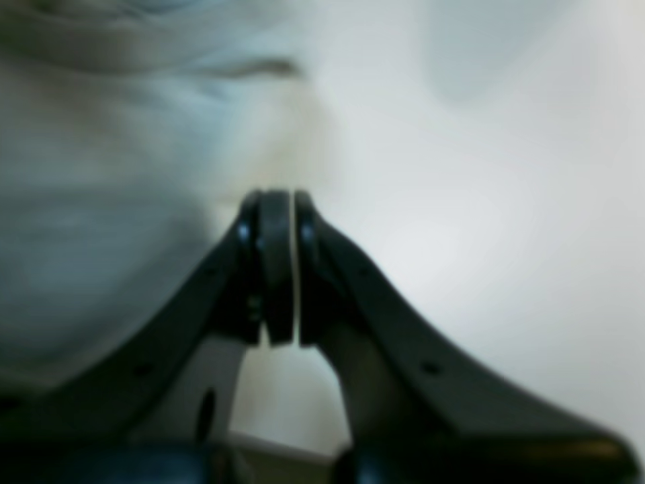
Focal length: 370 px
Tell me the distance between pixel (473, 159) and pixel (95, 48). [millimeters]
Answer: 252 mm
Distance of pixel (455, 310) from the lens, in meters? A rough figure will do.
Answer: 0.27 m
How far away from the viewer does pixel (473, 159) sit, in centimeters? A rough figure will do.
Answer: 28 cm
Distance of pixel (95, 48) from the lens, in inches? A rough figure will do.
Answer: 7 in
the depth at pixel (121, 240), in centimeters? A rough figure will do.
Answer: 18 cm
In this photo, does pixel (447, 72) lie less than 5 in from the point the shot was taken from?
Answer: no
